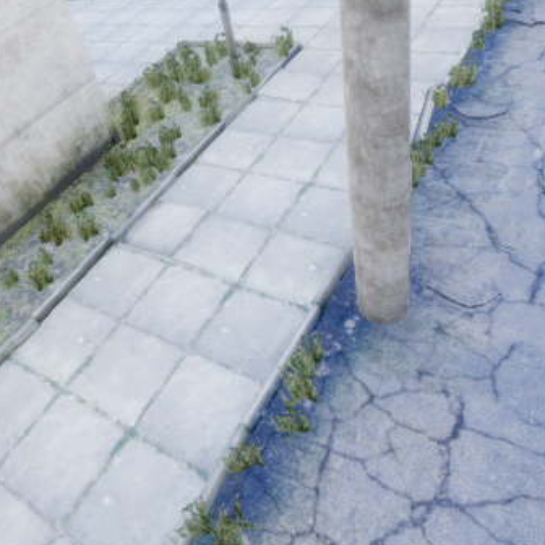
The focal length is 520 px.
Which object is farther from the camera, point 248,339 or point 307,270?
point 307,270

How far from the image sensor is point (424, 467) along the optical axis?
4.59 metres

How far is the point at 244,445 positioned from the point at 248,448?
260 mm

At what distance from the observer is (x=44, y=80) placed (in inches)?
282

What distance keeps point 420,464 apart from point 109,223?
5.03 meters

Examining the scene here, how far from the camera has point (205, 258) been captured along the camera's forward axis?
6.51 meters

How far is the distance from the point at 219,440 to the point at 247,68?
23.6ft

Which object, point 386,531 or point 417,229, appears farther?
point 417,229

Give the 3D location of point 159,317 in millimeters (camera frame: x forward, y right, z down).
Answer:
(6006, -1343, 496)

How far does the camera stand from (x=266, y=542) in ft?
14.2

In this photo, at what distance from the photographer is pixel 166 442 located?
16.2 feet

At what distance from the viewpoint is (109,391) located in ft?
17.8

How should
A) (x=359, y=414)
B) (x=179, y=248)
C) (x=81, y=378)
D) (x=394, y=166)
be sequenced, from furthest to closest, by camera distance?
(x=179, y=248) > (x=81, y=378) > (x=359, y=414) > (x=394, y=166)

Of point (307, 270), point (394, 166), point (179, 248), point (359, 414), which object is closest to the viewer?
point (394, 166)

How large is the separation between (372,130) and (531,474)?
289cm

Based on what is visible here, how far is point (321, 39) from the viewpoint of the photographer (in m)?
10.4

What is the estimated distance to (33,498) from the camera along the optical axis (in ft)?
15.6

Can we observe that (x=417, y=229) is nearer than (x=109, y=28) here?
Yes

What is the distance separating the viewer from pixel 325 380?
205 inches

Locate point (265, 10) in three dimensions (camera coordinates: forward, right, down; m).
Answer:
(12.09, -0.21, -6.40)

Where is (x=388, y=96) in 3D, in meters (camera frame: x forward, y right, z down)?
(3.70, 0.80, -1.26)

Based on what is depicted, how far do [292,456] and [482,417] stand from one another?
5.31 feet

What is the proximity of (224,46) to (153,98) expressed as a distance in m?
1.95
